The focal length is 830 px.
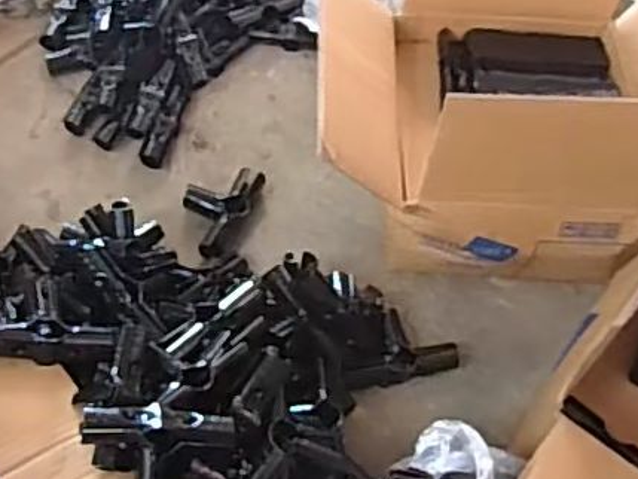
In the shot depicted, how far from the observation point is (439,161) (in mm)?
930

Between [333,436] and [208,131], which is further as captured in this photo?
[208,131]

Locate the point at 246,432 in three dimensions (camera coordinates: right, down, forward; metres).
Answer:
(-0.068, 0.176, 0.746)

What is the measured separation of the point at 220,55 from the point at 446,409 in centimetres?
58.2

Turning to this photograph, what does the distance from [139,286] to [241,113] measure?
0.402 meters

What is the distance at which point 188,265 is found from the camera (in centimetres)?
99.9

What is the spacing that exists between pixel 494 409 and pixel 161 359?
398 millimetres

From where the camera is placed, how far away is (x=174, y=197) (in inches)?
41.56

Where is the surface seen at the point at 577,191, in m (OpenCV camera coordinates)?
(0.277, -0.050, 0.977)

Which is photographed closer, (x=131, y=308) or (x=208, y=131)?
(x=131, y=308)

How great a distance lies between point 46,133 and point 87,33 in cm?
17.0

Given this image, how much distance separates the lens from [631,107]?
935 millimetres

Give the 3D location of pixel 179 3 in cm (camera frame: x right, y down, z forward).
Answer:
(-20.1, -32.8, 118.0)

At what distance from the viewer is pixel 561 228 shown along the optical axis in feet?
3.282

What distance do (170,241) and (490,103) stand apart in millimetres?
397

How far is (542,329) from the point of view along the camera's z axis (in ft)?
3.426

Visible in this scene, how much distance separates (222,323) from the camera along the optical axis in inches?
32.17

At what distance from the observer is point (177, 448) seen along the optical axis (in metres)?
0.692

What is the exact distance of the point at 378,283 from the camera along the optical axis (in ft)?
3.415

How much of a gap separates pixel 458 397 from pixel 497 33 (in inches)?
19.81
